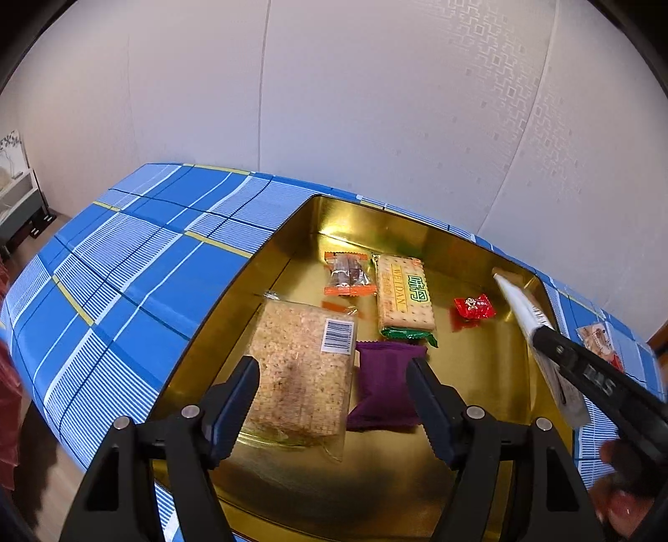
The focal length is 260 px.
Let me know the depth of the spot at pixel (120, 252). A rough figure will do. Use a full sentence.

Along the camera's viewing axis, the spot at pixel (120, 252) is 23 cm out.

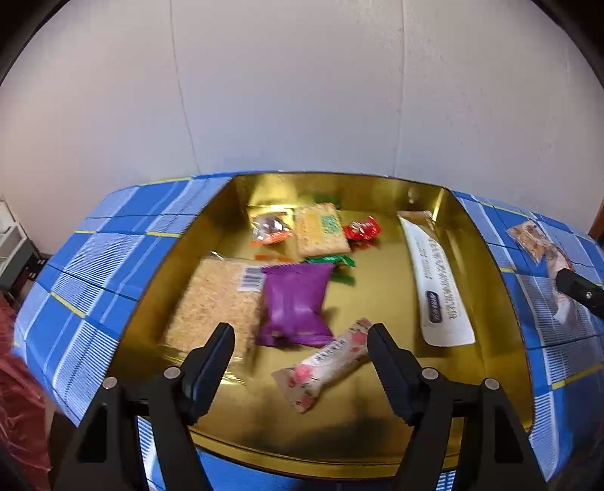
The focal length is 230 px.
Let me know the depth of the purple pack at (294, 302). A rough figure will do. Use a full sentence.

Along the camera's viewing axis, the purple pack at (294, 302) is 16 cm out.

